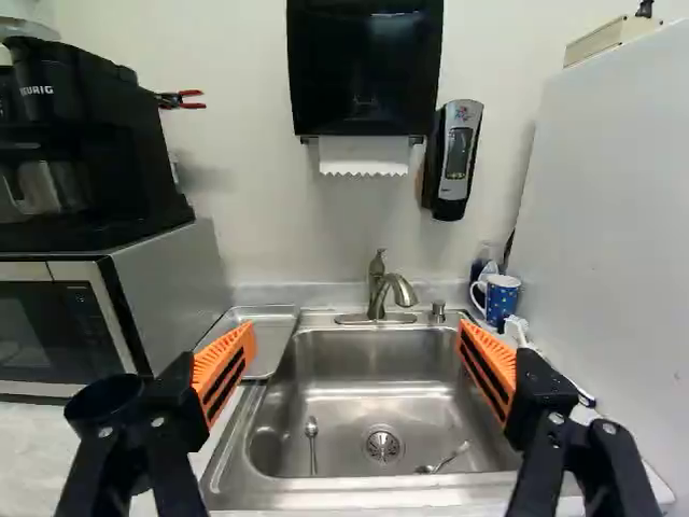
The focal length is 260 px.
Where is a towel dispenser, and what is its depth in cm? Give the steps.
Pixel: (365, 69)
Edge pixels: (289, 68), (439, 68)
Span in the image = 439 - 289 = 150 px
Actual span ≈ 29.1 cm
Distance = focal length * actual span / span in the image = 260 * 29.1 / 150 = 50.4 cm
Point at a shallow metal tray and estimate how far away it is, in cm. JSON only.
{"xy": [272, 323], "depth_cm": 80.4}
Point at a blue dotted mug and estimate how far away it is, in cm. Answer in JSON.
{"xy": [503, 297], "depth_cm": 72.9}
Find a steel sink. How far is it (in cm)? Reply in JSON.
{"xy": [370, 372], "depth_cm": 81.0}
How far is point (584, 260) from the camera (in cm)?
53.8
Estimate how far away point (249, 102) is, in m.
0.69
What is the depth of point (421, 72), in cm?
49.5
